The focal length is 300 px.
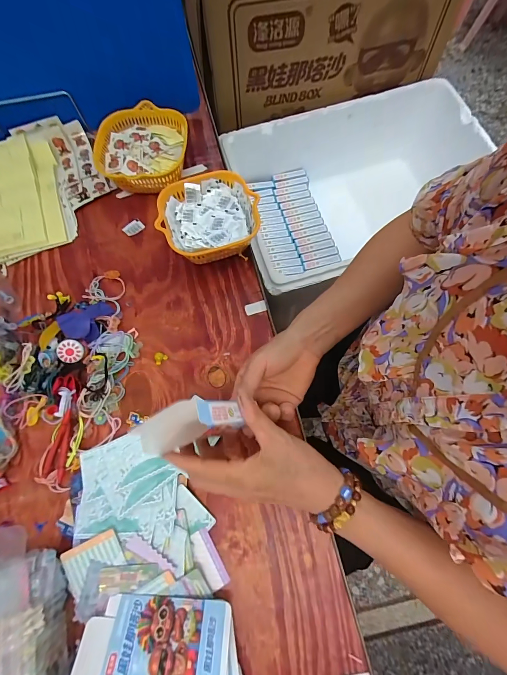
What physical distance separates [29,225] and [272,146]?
1.772 feet

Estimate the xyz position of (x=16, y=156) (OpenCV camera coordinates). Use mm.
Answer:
(-402, -307, 508)

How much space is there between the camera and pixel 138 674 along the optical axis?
28.7 centimetres

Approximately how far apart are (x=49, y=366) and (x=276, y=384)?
1.031 feet

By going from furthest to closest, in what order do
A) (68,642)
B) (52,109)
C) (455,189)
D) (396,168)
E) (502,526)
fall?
(396,168) > (52,109) > (68,642) > (455,189) > (502,526)

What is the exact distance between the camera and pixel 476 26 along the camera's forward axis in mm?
1512

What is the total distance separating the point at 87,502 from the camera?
0.357 m

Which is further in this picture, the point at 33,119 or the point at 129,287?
the point at 33,119

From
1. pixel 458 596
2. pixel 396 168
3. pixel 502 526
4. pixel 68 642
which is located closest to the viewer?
pixel 502 526

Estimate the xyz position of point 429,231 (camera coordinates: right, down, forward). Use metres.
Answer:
(0.197, -0.118, 0.336)

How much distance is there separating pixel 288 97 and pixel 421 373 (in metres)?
0.720

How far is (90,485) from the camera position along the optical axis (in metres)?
0.363

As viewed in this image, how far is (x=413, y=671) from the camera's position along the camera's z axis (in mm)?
805

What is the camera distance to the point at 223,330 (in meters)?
0.441

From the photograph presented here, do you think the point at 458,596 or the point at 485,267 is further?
the point at 458,596

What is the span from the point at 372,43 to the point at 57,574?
102.8cm

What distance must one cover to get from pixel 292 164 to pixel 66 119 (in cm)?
50.3

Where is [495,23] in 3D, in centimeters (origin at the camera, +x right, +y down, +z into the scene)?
(122.4, -159.1, 151.8)

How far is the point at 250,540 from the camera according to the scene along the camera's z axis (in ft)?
1.166

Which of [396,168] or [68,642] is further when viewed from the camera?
[396,168]

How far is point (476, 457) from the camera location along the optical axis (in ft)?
0.634

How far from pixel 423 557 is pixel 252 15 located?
2.734 ft

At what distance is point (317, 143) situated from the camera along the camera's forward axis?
0.741 meters
